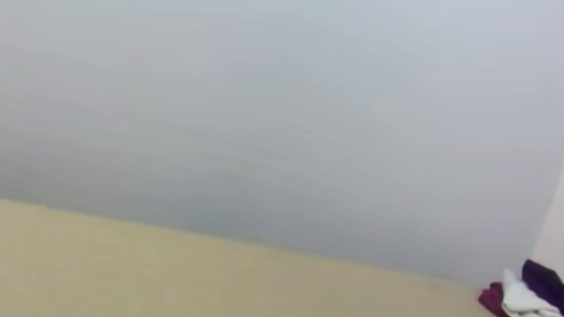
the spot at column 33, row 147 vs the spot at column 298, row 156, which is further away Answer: The spot at column 298, row 156
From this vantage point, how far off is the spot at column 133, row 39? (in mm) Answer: 608 millimetres
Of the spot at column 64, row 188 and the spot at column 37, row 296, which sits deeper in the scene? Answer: The spot at column 64, row 188
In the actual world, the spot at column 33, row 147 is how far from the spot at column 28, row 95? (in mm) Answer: 81 millimetres
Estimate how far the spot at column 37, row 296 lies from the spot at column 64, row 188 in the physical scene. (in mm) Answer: 344 millimetres
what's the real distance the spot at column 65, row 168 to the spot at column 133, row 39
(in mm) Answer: 223 millimetres
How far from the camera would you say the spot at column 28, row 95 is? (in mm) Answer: 559 millimetres
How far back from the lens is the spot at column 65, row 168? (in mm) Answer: 604 millimetres
